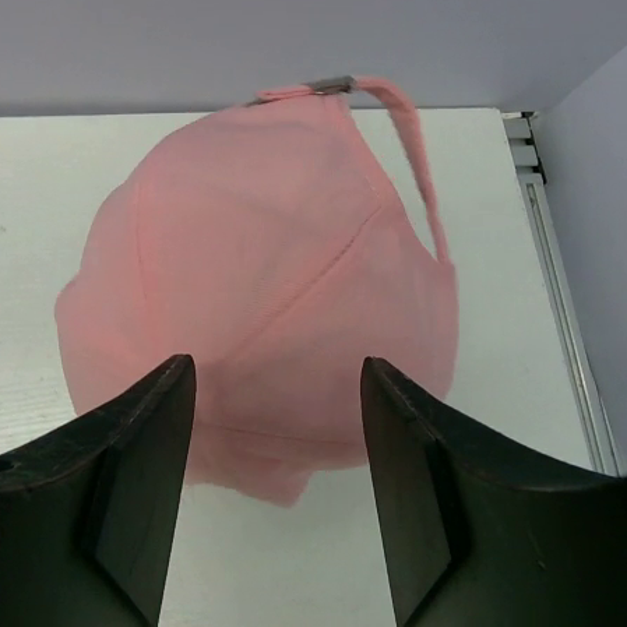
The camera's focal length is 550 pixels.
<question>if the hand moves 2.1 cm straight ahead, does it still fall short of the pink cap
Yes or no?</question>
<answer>Yes.</answer>
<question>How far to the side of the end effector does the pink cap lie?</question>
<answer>0.3 cm to the left.</answer>
